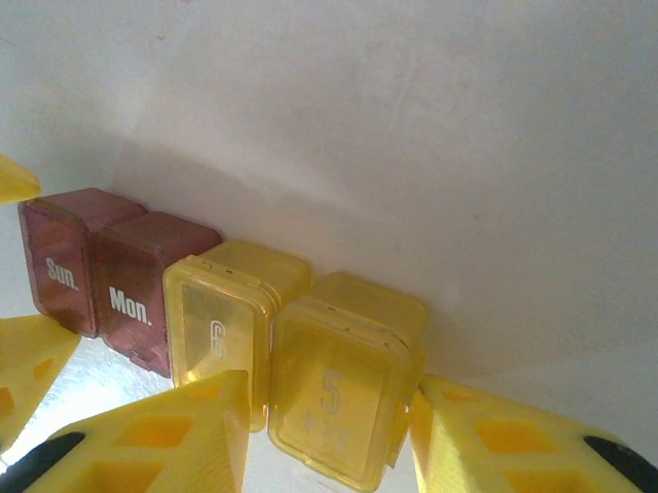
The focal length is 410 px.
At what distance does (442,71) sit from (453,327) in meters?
0.05

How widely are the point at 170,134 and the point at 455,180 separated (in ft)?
0.25

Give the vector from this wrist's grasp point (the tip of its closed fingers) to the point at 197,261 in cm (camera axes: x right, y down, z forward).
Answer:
(-3.1, -3.0, 0.0)

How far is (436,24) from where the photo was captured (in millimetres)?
71

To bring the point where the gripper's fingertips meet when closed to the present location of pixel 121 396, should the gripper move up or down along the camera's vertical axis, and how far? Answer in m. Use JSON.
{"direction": "down", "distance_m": 0.032}

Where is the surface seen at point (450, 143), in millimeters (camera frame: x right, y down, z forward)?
(24, -20, 77)

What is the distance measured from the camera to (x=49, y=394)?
8.28 inches

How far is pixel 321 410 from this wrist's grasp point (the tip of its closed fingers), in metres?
0.009

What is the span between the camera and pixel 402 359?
0.07 m

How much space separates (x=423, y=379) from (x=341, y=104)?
6.0 centimetres

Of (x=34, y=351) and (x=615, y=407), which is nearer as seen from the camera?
(x=615, y=407)

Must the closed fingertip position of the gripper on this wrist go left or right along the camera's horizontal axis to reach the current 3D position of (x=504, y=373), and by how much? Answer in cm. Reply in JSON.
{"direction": "right", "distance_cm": 3.8}

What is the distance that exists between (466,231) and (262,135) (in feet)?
0.17

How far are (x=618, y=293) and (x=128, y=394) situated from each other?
6.98 inches

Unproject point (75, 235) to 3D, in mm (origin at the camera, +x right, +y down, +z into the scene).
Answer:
(-67, -3, 107)

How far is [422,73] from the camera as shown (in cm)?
7.5

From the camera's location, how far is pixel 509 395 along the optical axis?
0.09m

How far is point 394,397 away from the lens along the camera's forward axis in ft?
0.25

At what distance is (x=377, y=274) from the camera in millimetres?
94

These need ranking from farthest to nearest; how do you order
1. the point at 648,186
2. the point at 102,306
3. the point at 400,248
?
1. the point at 102,306
2. the point at 400,248
3. the point at 648,186

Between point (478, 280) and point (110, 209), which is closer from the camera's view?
point (478, 280)

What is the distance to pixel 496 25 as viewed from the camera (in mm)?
67

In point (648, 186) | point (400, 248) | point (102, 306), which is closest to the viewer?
point (648, 186)

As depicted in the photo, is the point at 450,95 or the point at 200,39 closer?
the point at 450,95

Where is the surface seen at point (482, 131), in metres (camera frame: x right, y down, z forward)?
(0.029, -0.021, 0.074)

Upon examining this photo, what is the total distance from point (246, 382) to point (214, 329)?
14 mm

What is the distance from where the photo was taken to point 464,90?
0.239 feet
